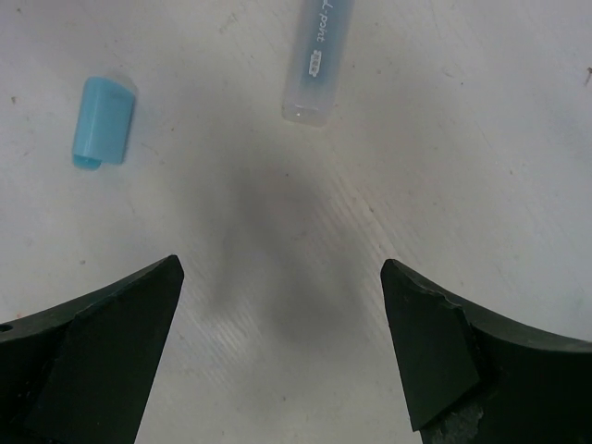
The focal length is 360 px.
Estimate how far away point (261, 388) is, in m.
0.198
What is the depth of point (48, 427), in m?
0.074
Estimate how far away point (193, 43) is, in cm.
19.2
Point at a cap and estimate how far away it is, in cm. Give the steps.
Location: (102, 119)
Edges: (95, 168), (112, 79)
Span in pixels = √((112 - 95)² + (168 - 79)²) = 91 px
Actual span ≈ 4.7 cm
Depth = focal length · actual span / span in pixels = 360 · 4.7 / 91 = 18.6 cm
